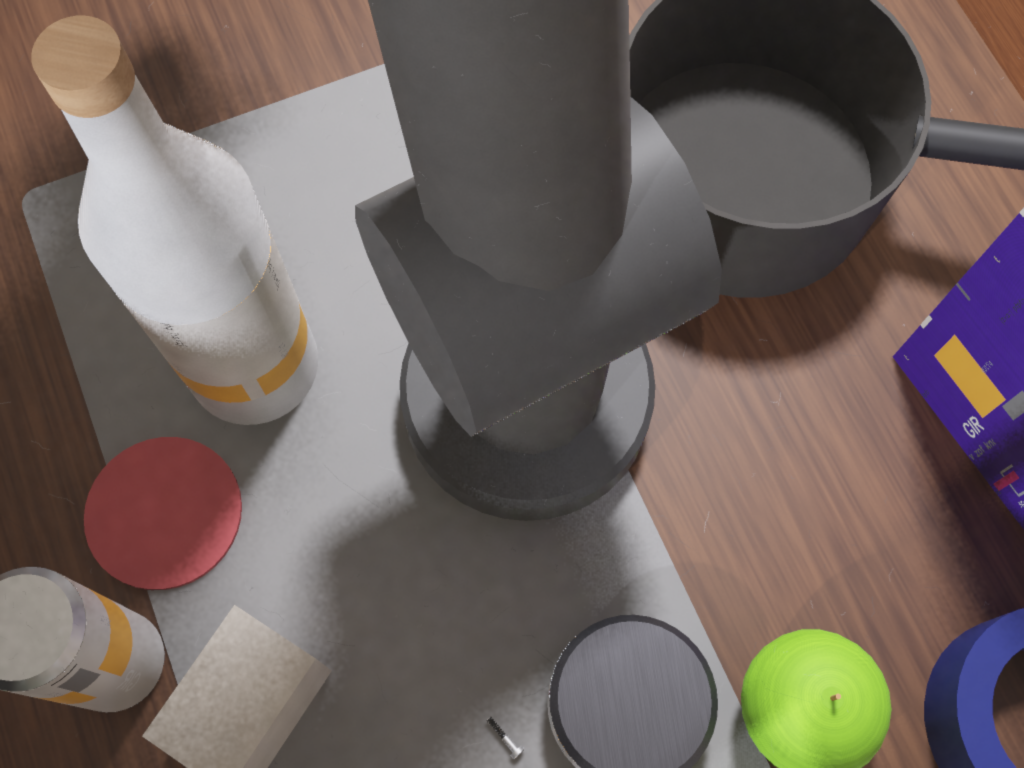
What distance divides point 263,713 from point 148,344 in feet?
0.782

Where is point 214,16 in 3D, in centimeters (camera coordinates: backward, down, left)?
(-76.5, -23.9, 19.4)

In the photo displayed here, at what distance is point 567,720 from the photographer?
0.584m

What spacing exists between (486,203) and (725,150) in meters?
0.366

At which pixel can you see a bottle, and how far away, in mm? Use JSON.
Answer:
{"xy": [178, 234], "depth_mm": 477}

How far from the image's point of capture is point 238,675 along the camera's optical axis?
1.865 ft

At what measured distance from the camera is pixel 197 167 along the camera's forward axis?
47.4cm

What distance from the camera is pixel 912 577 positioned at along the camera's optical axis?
0.647 m

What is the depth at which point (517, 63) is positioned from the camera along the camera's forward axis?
34.7 cm

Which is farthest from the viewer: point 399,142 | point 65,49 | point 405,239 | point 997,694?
point 399,142

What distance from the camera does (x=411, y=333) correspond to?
0.515m

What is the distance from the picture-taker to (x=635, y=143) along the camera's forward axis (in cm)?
45.9

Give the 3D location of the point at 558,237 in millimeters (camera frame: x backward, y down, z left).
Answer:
(-423, -53, -17)

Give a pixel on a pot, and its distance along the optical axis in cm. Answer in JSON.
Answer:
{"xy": [795, 125], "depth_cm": 73.7}

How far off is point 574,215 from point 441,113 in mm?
68

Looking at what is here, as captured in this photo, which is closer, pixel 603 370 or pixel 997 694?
pixel 603 370

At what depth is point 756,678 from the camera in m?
0.579

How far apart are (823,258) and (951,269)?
0.100 m

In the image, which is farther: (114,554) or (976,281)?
(114,554)
